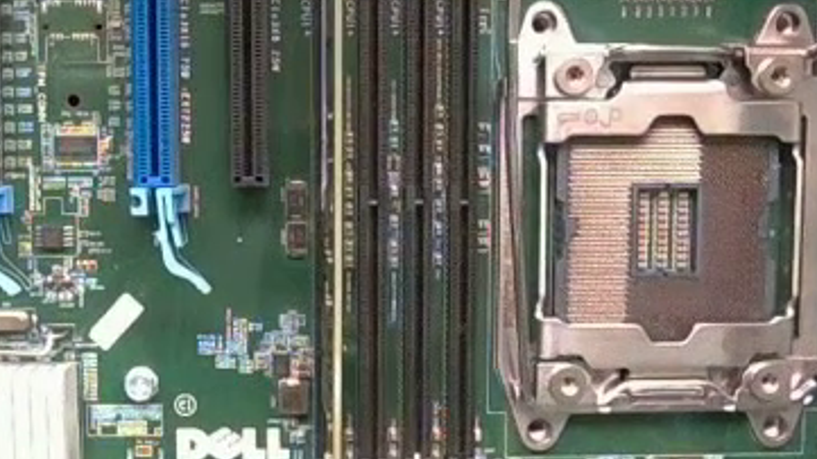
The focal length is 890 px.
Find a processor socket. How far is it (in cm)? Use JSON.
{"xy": [675, 227], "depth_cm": 20.5}
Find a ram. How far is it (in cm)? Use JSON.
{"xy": [338, 134], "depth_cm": 20.0}
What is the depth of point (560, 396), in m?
0.204
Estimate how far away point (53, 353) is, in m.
0.208
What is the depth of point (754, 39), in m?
0.204
